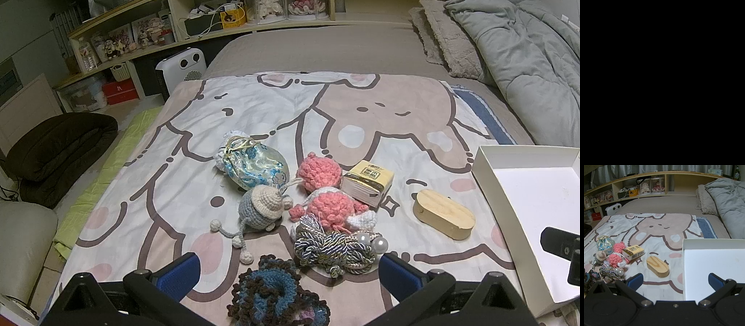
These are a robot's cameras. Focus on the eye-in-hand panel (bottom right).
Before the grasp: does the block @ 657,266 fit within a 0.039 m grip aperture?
No.
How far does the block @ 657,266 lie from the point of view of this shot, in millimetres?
317 mm.
